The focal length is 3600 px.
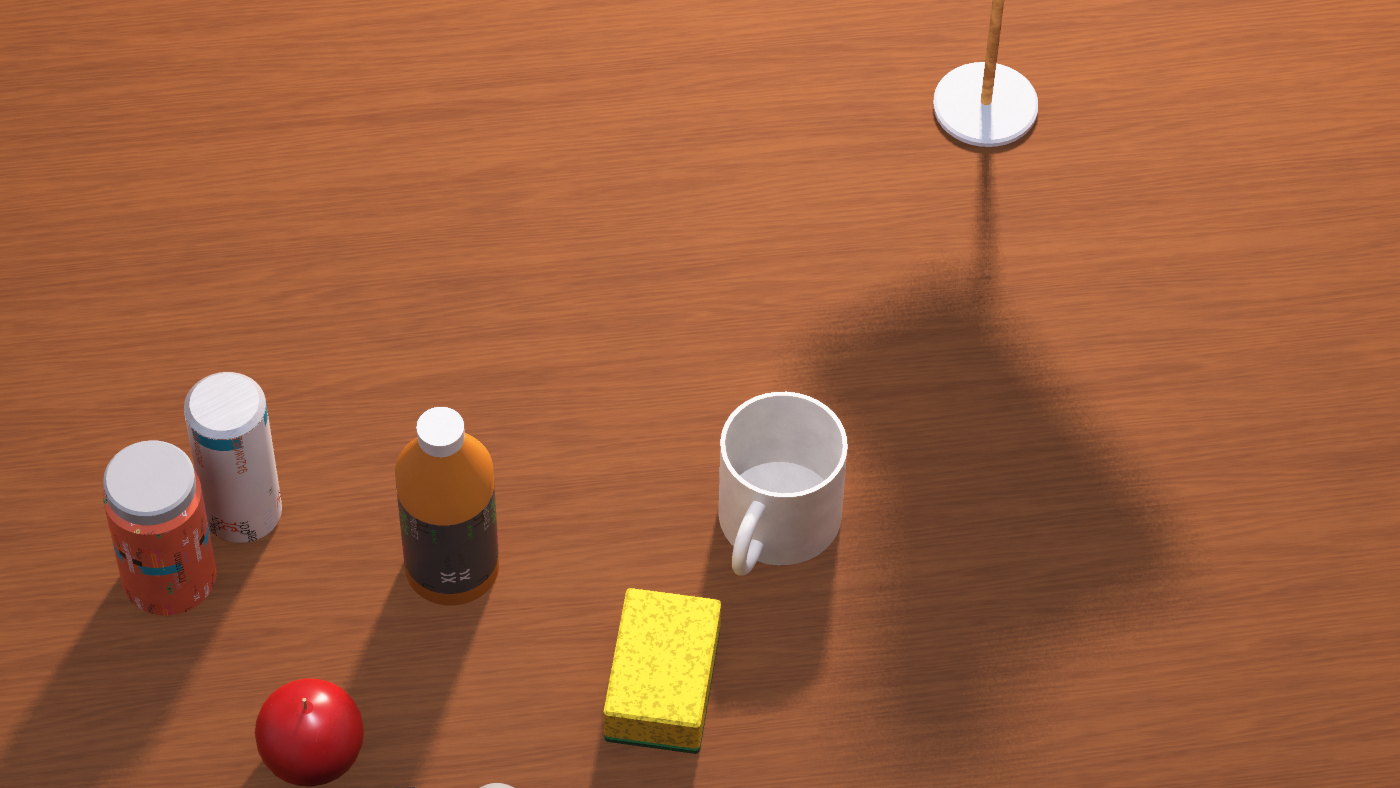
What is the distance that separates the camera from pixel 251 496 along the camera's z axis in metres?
2.38

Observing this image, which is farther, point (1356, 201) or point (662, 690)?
point (1356, 201)

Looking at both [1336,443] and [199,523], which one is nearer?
[199,523]

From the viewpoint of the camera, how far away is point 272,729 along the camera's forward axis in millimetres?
2287

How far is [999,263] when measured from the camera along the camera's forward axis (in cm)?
257.4

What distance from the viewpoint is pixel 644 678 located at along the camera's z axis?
2333mm

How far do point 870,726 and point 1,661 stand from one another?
1.885 feet

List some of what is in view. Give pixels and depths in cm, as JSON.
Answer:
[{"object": "sponge", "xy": [662, 671], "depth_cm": 233.6}, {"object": "mug", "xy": [781, 479], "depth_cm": 246.2}]

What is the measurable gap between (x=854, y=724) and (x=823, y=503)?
0.483 feet

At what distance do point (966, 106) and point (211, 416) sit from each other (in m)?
0.64

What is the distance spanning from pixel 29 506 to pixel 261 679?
0.21 metres

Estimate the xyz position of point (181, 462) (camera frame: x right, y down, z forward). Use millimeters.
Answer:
(-334, 44, 2318)

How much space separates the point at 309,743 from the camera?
2280 millimetres

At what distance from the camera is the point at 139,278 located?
8.389 ft

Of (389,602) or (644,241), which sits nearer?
(389,602)

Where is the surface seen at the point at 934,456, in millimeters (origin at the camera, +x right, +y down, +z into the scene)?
(161, 43, 2479)

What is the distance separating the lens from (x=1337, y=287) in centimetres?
256.5

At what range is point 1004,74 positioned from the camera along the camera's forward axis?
2663mm
